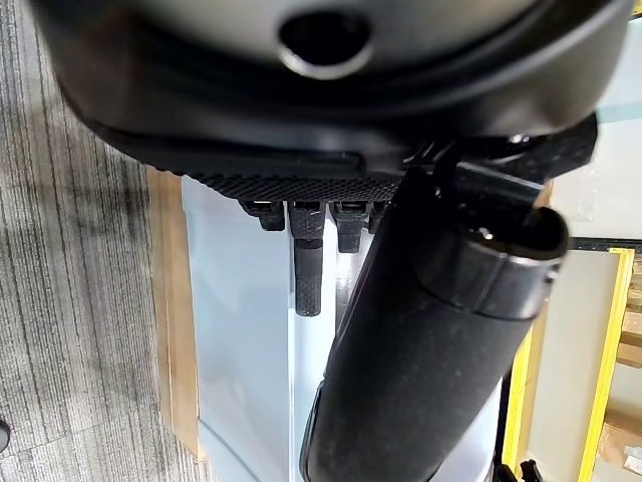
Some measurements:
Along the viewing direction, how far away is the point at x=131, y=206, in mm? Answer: 485 mm
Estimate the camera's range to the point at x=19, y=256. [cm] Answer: 39.7 cm
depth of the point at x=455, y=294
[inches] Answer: 2.4 in
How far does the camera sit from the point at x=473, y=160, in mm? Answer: 60 mm
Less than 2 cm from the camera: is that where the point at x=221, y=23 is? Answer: no
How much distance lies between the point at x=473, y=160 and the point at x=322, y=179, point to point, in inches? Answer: 1.4 in
